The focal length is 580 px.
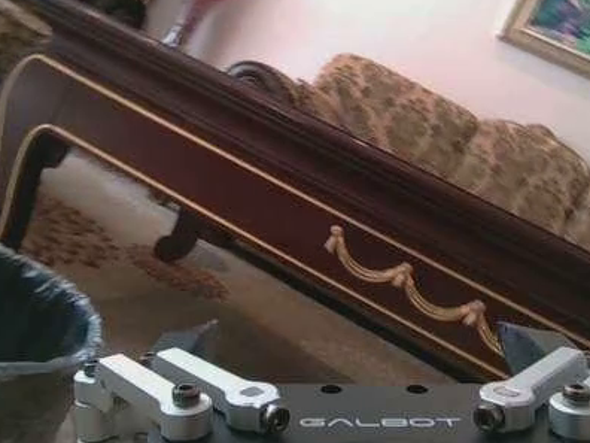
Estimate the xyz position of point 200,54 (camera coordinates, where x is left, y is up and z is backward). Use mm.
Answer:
(508, 904, -3156)

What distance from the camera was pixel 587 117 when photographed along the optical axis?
2.64 meters

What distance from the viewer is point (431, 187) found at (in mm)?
763

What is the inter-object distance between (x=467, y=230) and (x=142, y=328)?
0.70 m

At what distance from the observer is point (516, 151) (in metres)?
2.45

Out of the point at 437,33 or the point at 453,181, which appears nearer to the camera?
the point at 453,181

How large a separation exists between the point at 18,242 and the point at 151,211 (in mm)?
1134

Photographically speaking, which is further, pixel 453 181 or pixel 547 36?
pixel 547 36

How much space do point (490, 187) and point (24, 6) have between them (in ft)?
6.02

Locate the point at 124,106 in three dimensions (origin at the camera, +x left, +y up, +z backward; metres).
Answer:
(0.266, 0.181, -0.926)

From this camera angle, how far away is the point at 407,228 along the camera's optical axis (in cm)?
80.4

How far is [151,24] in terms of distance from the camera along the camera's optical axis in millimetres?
3241

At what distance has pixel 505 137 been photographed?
248.4 cm

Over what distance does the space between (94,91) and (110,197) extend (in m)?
1.18

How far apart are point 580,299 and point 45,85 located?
0.87 metres

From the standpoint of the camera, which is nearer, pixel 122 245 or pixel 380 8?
pixel 122 245

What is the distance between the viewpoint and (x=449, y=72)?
9.246 feet

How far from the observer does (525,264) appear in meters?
0.76

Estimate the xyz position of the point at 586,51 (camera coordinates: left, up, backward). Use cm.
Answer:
(-137.7, 80.4, -263.8)

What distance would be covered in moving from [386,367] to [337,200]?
98.8cm

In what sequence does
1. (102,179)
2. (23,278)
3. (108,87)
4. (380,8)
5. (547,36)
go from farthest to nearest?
(380,8)
(547,36)
(102,179)
(108,87)
(23,278)

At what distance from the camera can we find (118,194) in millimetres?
2142

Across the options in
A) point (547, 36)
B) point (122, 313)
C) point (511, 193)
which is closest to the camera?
point (122, 313)
